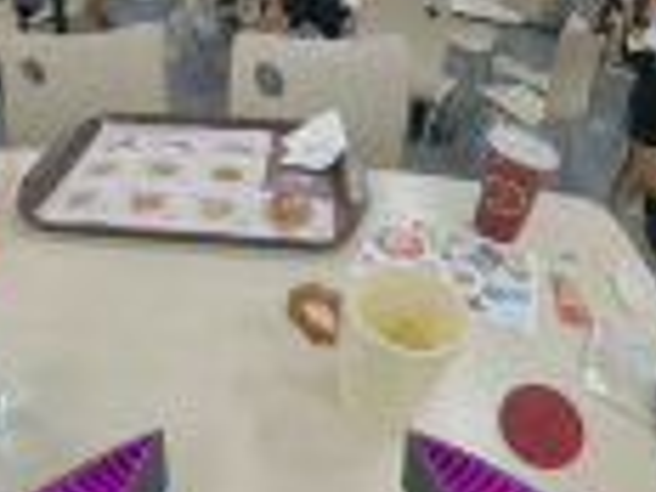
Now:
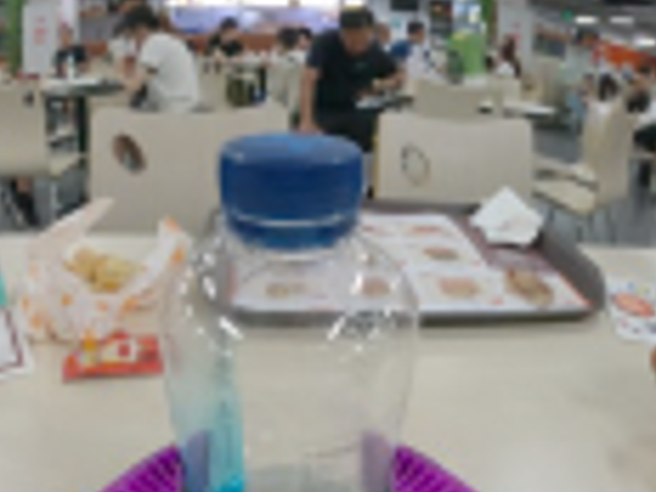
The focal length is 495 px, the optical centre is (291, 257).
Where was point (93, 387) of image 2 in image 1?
out of view
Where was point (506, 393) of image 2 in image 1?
[188, 305]
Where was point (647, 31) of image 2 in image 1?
out of view
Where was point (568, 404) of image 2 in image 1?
[236, 326]
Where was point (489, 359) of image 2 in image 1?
[197, 275]
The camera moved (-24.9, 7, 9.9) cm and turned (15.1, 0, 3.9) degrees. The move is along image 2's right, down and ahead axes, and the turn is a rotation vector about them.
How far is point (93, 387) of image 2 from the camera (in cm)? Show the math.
Match in image 1: out of view, so can't triangulate
Depth by eye ≈ 32.7 cm
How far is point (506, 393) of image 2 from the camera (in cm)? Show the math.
Match in image 1: (188, 305)
Lens distortion: too large to triangulate
Depth by eye ≈ 33.3 cm
